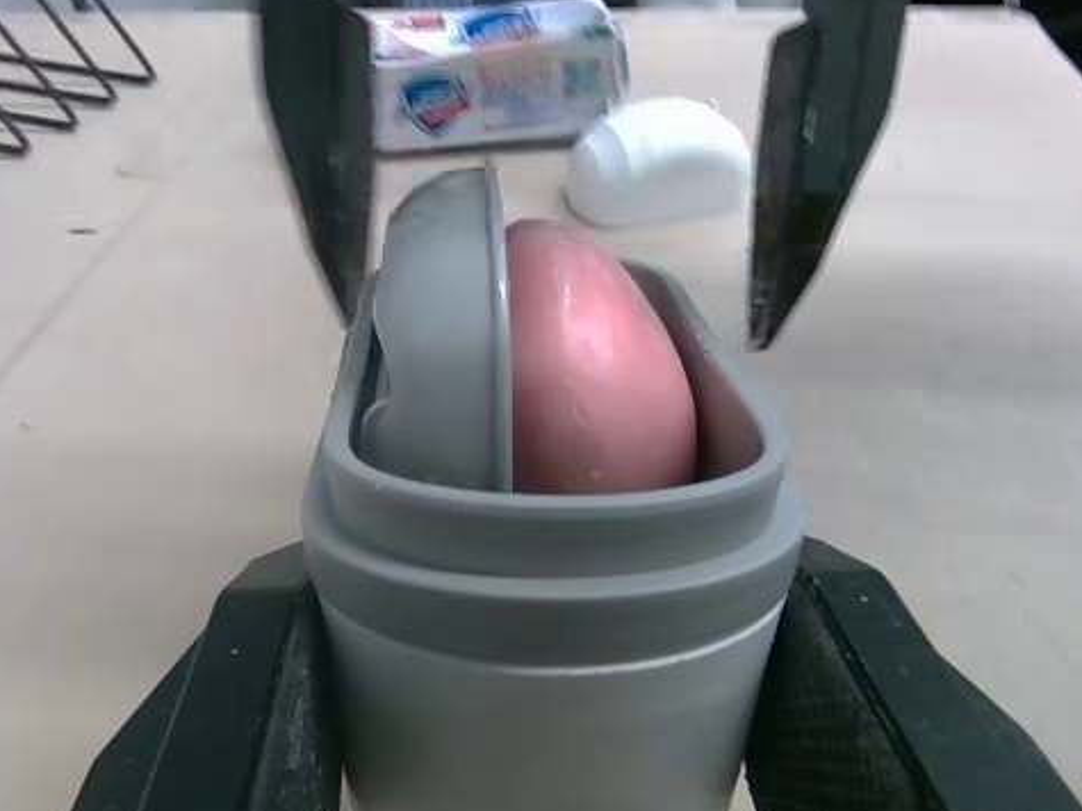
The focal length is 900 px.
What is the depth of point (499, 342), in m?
0.071
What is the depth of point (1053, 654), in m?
0.182
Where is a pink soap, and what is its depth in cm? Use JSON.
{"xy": [595, 361], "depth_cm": 7.6}
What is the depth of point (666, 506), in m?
0.062
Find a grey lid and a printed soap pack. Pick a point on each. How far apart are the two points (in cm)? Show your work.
Grey lid: at (438, 329), depth ≈ 7.1 cm
Printed soap pack: at (499, 69), depth ≈ 35.1 cm
Offset across the image ≈ 15.4 cm
Depth offset = 35.1 - 7.1 = 28.0 cm
Distance = √(offset across the image² + depth offset²) = √(15.4² + 28.0²) = 32.0 cm
